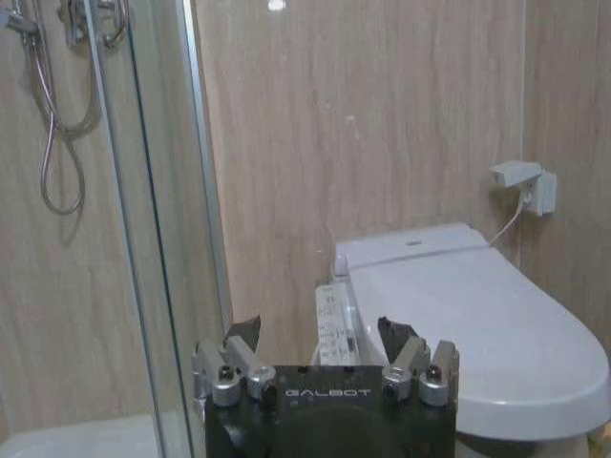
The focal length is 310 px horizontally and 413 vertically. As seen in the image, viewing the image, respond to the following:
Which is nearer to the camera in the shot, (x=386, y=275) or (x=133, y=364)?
(x=386, y=275)

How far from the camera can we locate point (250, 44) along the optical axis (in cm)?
99.6

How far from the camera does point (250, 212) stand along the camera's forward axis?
1.08m

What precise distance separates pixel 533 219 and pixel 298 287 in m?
0.89

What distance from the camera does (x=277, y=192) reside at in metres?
1.07

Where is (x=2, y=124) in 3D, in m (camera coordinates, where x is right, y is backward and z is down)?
(-1.022, -1.031, -0.272)

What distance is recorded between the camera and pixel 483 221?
112.2cm

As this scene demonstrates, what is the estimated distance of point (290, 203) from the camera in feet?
3.54

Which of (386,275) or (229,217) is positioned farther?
(229,217)

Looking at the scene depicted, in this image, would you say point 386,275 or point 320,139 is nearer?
point 386,275

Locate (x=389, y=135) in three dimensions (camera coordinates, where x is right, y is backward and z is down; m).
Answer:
(0.272, -1.051, -0.248)

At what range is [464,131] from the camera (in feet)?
3.48

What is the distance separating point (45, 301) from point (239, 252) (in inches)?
28.52

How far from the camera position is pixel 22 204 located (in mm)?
1069

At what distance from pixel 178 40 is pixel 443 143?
2.914ft

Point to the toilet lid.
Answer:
(477, 319)

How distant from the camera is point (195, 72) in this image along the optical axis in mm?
957

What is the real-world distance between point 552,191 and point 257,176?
94.6 cm
